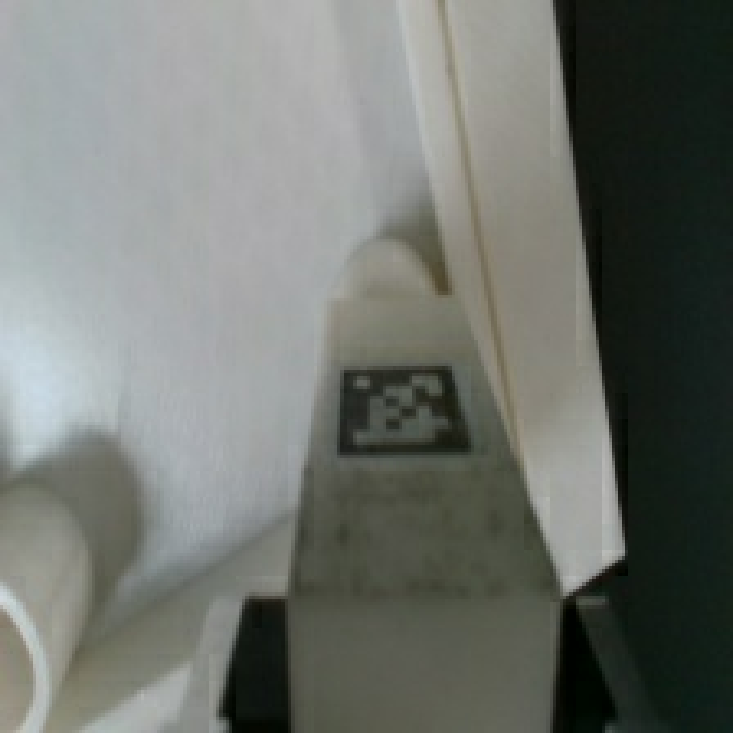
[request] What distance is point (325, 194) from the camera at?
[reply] ~0.139 meters
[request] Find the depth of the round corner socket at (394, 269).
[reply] ~0.134 meters
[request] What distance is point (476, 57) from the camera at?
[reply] ~0.107 meters
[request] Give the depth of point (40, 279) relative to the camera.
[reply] ~0.143 meters
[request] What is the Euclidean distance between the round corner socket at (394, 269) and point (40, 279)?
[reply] ~0.097 meters
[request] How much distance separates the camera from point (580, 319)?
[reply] ~0.119 meters
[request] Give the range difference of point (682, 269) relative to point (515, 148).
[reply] ~0.034 meters
